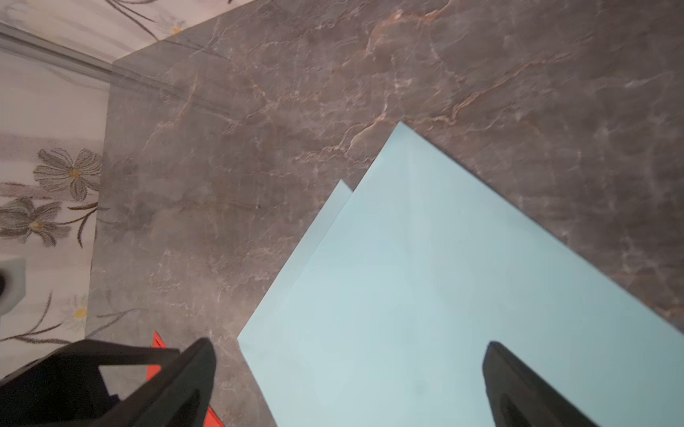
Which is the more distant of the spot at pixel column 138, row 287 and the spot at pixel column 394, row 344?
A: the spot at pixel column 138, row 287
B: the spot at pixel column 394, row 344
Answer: A: the spot at pixel column 138, row 287
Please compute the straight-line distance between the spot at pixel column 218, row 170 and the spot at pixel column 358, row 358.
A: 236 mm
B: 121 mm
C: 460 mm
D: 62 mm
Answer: A: 236 mm
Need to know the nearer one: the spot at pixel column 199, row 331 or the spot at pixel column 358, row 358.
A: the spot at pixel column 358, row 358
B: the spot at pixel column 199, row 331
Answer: A: the spot at pixel column 358, row 358
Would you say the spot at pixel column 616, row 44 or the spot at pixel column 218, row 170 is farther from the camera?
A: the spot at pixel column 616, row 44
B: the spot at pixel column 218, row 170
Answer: B: the spot at pixel column 218, row 170
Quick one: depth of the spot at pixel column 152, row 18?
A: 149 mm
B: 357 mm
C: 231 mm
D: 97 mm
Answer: B: 357 mm
